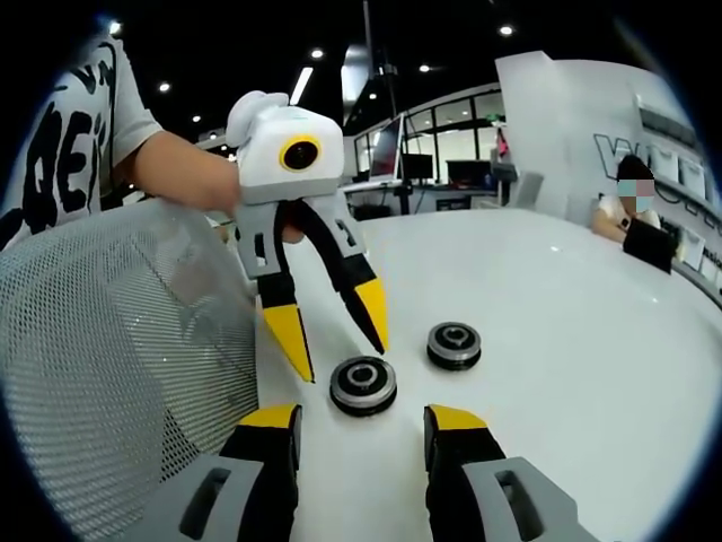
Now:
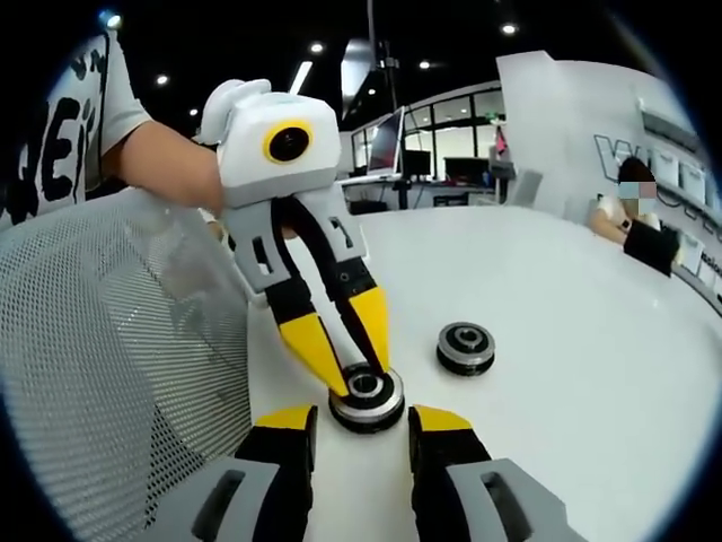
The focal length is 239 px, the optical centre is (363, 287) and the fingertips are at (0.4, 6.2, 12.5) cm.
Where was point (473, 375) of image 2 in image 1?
[461, 370]
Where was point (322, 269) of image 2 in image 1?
[328, 264]
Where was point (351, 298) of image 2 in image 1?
[356, 287]
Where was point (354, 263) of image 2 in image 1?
[357, 259]
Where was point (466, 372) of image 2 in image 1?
[454, 366]
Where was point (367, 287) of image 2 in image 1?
[369, 278]
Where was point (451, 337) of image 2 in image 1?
[440, 335]
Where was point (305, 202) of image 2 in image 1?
[313, 206]
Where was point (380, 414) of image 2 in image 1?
[375, 400]
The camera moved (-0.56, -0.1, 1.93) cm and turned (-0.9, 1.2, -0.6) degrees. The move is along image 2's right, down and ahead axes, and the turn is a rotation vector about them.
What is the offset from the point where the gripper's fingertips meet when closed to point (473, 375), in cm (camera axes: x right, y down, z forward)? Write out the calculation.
Match in image 1: (461, 370)
Lens distortion: too large to triangulate
Depth ≈ 14.0 cm
Right of the camera ≈ 7.4 cm
Down from the camera ≈ 5.9 cm
From the fingertips = (right, down, depth) - fingertips = (7.4, 5.9, 14.0) - (0.4, 6.2, 12.5) = (7.0, -0.3, 1.5) cm
If I closed now, would that point be between the fingertips? no
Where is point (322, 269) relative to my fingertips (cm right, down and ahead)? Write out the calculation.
Match in image 1: (328, 264)
Lens distortion: small
Corrected for the turn = (328, 264) rotated by (0.9, -1.2, 0.6) degrees = (323, 260)
Shift in y = 260 - 269 = -9 px, too small to triangulate
Depth ≈ 14.5 cm
Right of the camera = (x - centre x) · depth / focal length = (322 - 363) · 14.5 / 239 = -2.5 cm
Down from the camera = (y - centre y) · depth / focal length = (269 - 287) · 14.5 / 239 = -1.1 cm
From the fingertips = (right, down, depth) - fingertips = (-2.5, -1.1, 14.5) - (0.4, 6.2, 12.5) = (-2.9, -7.3, 2.0) cm
If I closed now, would that point be between the fingertips? no
